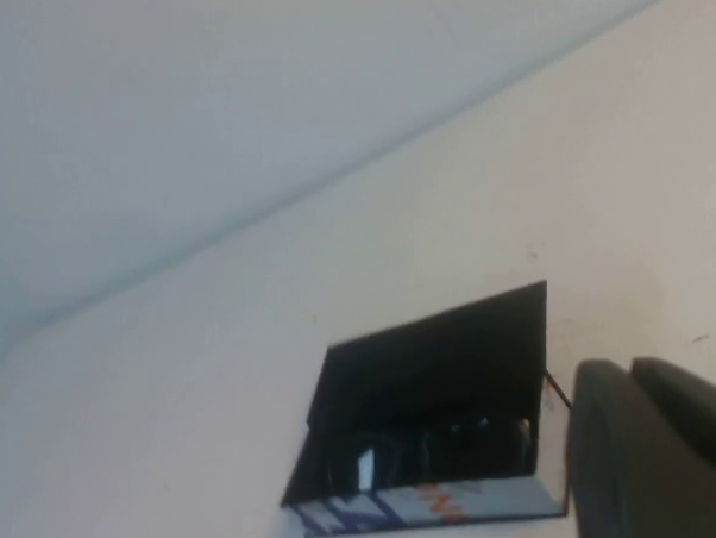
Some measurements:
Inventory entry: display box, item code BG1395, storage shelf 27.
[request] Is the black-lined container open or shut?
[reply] Open
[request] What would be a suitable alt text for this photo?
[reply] A box with a dark interior sits on a pale surface, with part of a dark gripper at the lower right.
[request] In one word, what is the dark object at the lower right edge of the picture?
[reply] Gripper
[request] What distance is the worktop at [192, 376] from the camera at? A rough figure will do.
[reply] 70 cm
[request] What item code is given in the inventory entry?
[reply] BG1395
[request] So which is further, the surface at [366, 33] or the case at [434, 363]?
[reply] the surface at [366, 33]
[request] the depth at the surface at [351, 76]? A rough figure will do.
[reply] 77 cm
